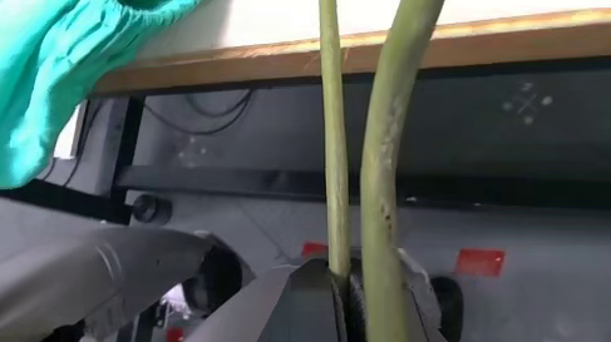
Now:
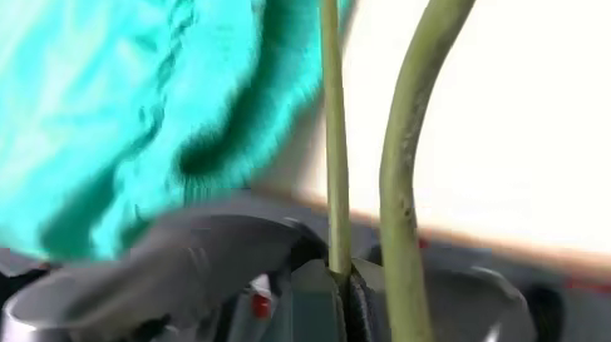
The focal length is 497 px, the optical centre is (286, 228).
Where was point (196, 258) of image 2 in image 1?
[108, 263]
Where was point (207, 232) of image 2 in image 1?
[116, 239]
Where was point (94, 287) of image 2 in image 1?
out of view
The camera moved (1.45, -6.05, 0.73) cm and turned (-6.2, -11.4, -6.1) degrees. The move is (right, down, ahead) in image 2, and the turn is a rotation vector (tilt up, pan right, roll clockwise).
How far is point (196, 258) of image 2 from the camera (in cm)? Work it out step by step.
Same point in image 1: (108, 263)
Lens distortion: small
Corrected for the turn = (108, 263) rotated by (6.2, 11.4, 6.1) degrees = (214, 196)
Disparity in y = 196 - 258 = -62 px
Pixels from centre = 196 - 228 = -32 px
Depth = (focal length * move down - pixels from centre * move ahead) / disparity = (497 * (-6.05) - (-32) * 0.73) / (-62) = (-3006.85 - (-23.36)) / (-62) = -2983.49 / (-62) = 48.1 cm
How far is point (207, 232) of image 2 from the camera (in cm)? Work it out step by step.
Same point in image 1: (116, 239)
Lens distortion: small
Corrected for the turn = (116, 239) rotated by (6.2, 11.4, 6.1) degrees = (223, 173)
Disparity in y = 173 - 232 = -59 px
Pixels from centre = 173 - 228 = -55 px
Depth = (focal length * move down - pixels from centre * move ahead) / disparity = (497 * (-6.05) - (-55) * 0.73) / (-59) = (-3006.85 - (-40.15)) / (-59) = -2966.7 / (-59) = 50.3 cm
